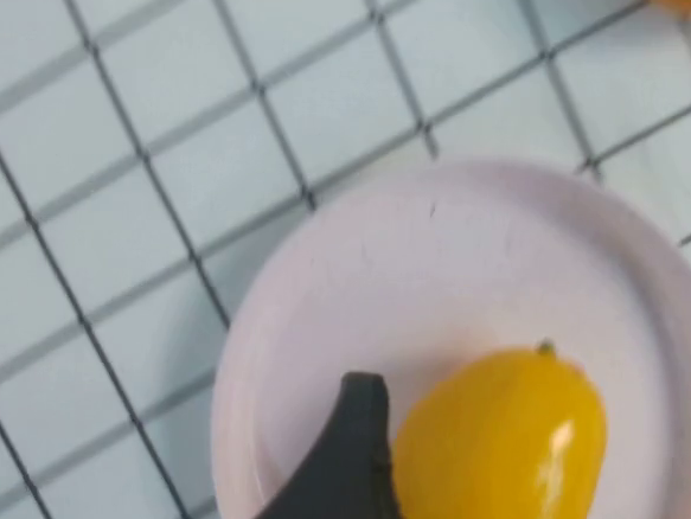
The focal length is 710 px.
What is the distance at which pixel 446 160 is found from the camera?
25.5 cm

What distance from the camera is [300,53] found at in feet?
0.847

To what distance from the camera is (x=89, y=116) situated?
0.264 meters

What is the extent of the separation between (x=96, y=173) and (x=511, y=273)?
15.6cm

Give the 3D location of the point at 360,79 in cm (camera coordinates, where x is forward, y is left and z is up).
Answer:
(25.8, -0.5, 6.4)

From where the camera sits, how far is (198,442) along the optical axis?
273 millimetres

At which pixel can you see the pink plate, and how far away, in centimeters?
(459,256), 25.8 centimeters

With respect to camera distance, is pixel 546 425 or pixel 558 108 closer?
pixel 546 425

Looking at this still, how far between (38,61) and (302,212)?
0.110 m

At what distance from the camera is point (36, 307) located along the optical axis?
0.895 ft

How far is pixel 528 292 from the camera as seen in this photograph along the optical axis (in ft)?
0.850

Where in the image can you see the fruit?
[500, 452]

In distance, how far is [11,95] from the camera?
10.43 inches

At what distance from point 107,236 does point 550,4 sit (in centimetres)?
17.9

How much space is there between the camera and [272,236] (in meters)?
0.266

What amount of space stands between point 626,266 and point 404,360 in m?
0.084

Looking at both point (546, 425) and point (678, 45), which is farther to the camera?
point (678, 45)

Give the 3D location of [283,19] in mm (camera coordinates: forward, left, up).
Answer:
(257, 22, 85)

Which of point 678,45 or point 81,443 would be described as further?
point 81,443
